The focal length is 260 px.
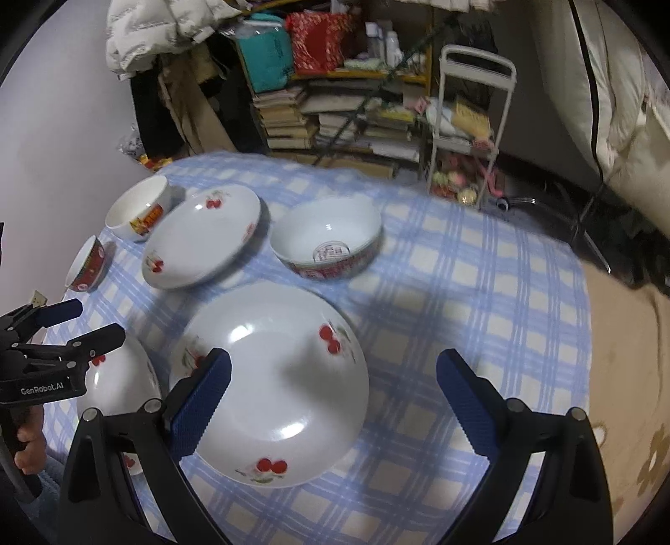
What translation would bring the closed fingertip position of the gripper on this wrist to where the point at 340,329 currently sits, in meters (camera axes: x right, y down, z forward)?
(0.005, 0.008, 0.090)

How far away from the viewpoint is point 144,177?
1.004 metres

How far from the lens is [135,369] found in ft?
0.754

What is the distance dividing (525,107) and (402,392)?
1.195m

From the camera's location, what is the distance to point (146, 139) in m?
0.779

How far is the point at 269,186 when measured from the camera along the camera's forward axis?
0.363 m

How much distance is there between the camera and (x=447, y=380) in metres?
0.090

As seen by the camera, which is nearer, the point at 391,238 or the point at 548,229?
the point at 391,238

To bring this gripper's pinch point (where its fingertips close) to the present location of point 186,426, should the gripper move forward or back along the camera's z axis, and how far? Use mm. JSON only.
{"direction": "back", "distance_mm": 68}

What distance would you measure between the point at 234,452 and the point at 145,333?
19.0 cm

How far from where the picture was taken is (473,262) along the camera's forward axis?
0.263 m

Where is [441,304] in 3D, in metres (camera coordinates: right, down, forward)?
(0.108, 0.026, 0.241)

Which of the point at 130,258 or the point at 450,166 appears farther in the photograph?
the point at 450,166

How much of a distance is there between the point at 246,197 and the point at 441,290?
0.911 ft

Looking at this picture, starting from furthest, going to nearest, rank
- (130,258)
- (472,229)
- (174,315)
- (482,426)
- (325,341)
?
(130,258) → (472,229) → (174,315) → (325,341) → (482,426)

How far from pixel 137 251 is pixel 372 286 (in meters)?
0.369

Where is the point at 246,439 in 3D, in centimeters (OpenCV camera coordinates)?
(-8.3, 15.1, 19.8)

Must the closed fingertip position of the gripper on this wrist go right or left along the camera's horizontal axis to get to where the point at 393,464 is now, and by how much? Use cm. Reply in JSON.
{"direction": "right", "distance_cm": 4.9}

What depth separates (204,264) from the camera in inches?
11.65

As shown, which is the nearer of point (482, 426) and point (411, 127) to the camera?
point (482, 426)

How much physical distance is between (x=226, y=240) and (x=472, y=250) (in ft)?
1.004

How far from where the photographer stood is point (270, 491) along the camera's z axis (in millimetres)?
170

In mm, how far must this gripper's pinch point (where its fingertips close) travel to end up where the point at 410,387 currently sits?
115

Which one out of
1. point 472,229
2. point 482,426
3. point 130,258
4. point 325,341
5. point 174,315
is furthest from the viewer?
point 130,258

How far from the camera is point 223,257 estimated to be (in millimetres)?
298

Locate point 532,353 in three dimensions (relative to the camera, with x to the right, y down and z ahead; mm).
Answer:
(200, 76, 195)

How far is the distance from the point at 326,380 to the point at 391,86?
92.9 centimetres
